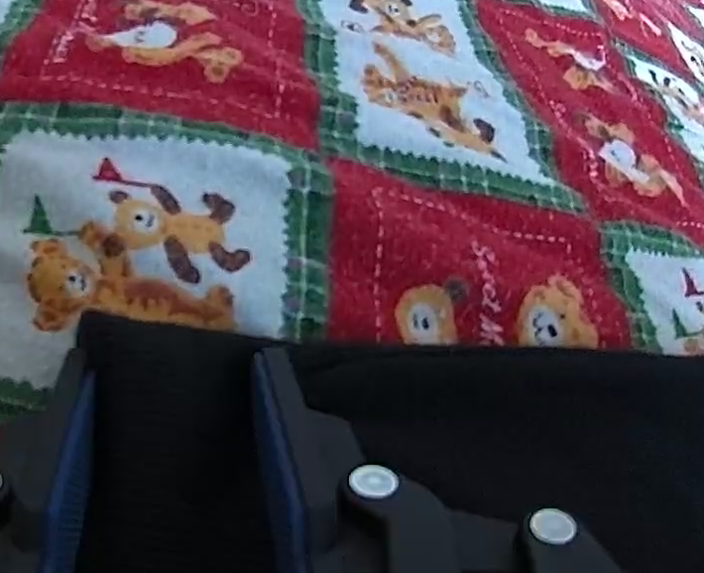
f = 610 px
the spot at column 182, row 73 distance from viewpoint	0.168 m
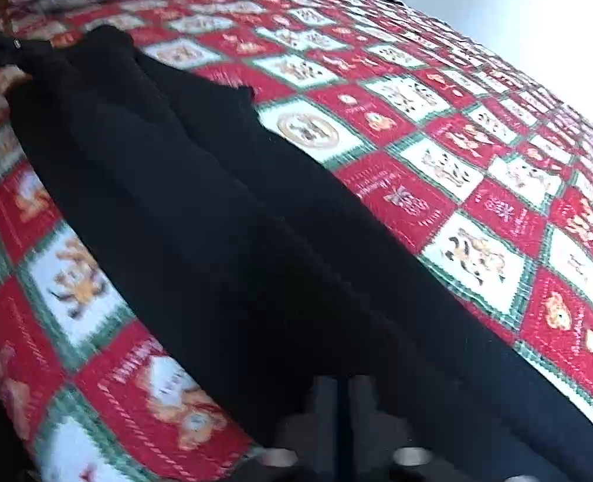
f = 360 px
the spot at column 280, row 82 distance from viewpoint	0.343 m
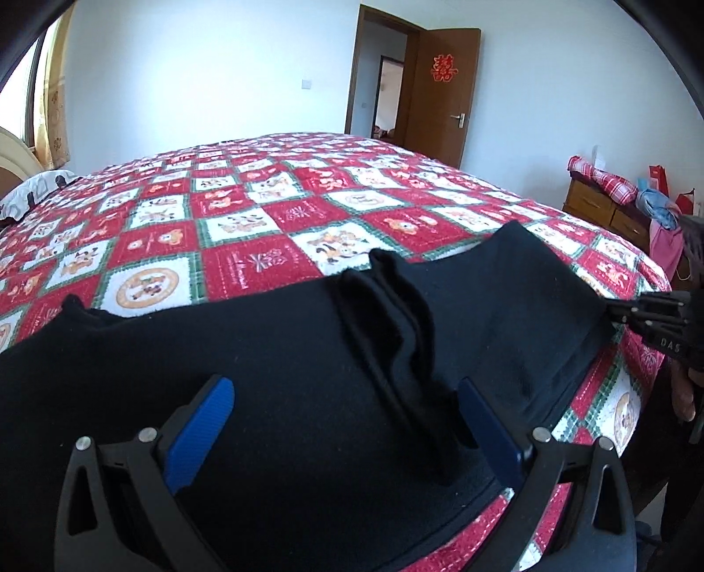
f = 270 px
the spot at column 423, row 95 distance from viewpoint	2.159 m
